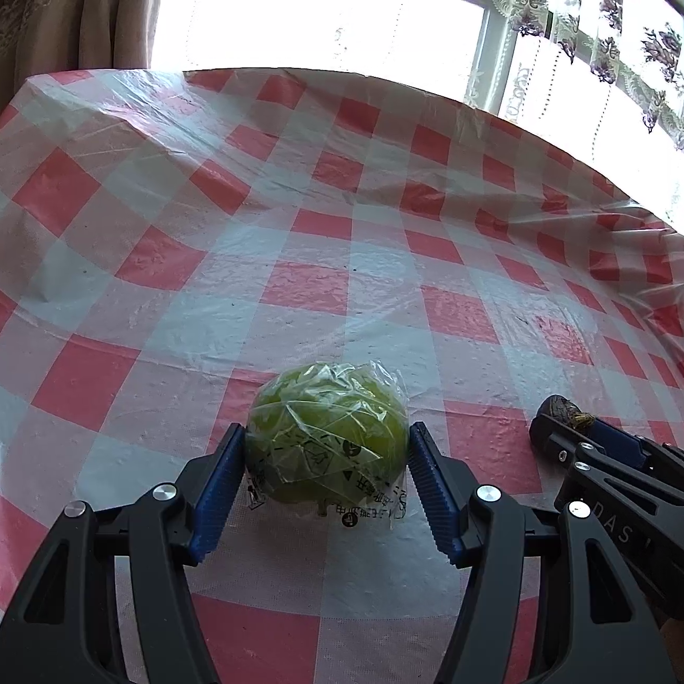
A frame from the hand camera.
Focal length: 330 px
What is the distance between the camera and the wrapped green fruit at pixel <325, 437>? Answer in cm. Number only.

9.0

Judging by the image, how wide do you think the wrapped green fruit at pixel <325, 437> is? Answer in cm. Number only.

5.4

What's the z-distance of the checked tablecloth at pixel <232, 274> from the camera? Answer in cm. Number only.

22.6

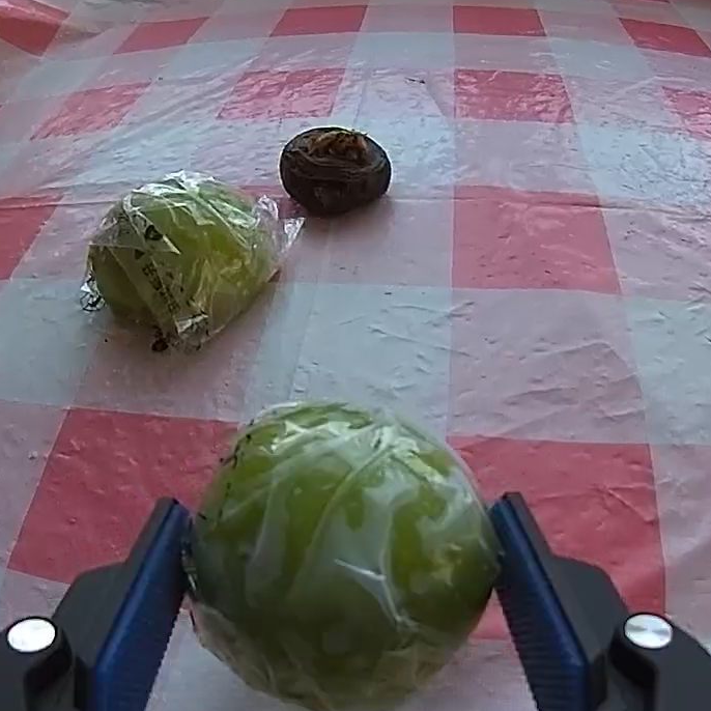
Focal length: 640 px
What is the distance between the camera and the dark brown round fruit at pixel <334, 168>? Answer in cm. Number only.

22.3

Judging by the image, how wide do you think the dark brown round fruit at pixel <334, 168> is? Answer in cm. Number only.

4.1

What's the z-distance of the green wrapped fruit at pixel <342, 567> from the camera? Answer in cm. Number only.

9.1

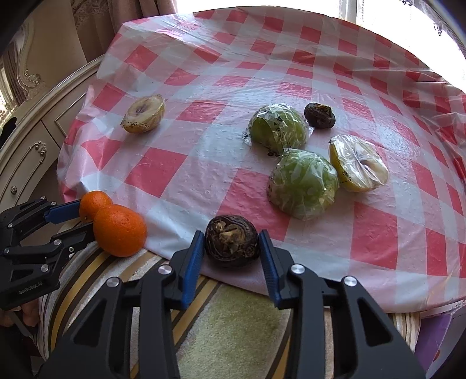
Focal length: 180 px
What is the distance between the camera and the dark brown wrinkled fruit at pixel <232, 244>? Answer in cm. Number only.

10.8

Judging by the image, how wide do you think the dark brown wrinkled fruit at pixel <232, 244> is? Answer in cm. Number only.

3.5

